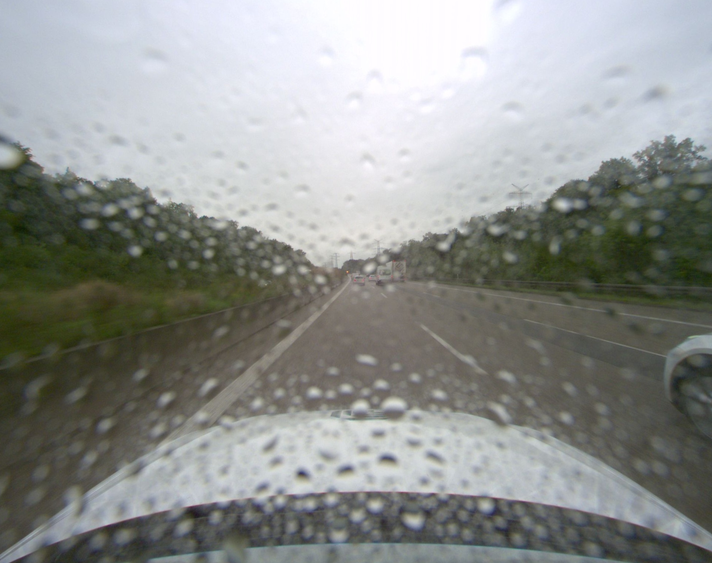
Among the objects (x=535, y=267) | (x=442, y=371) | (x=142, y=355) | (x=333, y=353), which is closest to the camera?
(x=142, y=355)

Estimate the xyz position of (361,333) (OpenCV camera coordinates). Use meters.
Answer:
(0.16, 1.34, 9.48)

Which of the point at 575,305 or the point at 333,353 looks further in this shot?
the point at 575,305

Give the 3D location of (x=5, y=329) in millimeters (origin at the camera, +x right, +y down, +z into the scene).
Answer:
(-3458, 462, 3558)

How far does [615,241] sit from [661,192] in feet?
12.0

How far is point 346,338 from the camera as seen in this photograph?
339 inches

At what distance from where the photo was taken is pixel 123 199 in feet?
198

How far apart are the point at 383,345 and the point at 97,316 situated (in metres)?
5.16

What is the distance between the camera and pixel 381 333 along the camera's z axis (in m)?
9.48

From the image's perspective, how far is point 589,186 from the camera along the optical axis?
79.5m

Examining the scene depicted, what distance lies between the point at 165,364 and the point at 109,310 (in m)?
1.09

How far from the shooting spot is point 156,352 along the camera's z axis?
5238 millimetres

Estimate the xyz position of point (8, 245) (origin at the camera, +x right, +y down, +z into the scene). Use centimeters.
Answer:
(-3588, -366, 3712)

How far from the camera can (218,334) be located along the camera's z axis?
7449 mm

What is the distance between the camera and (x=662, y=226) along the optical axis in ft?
71.0

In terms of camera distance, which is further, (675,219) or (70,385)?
(675,219)

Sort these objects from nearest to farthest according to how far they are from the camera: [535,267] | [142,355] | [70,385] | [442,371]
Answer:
[70,385], [142,355], [442,371], [535,267]

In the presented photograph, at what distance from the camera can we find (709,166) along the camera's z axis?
63824mm

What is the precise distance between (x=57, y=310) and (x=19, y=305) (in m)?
0.54

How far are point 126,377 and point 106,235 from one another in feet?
204

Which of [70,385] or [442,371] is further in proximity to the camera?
[442,371]

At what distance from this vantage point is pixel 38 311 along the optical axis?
3.96 metres

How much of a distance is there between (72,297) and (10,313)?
0.86 meters
